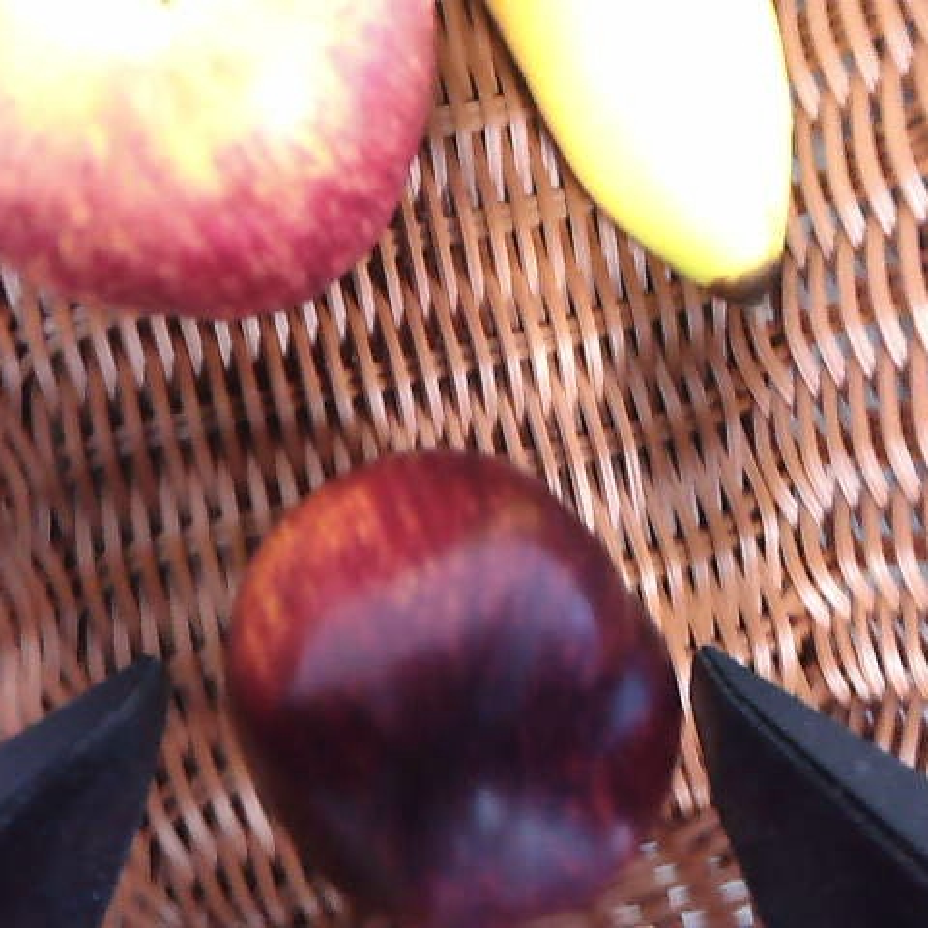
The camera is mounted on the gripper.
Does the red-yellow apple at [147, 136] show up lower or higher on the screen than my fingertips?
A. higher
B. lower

A

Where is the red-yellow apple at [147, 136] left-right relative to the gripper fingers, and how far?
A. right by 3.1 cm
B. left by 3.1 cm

B

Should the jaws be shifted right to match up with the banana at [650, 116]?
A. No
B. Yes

B

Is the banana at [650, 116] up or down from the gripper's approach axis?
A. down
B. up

B

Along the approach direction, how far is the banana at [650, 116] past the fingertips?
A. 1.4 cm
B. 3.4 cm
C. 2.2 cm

B

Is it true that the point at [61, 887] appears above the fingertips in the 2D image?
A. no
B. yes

A

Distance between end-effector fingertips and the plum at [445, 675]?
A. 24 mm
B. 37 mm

A

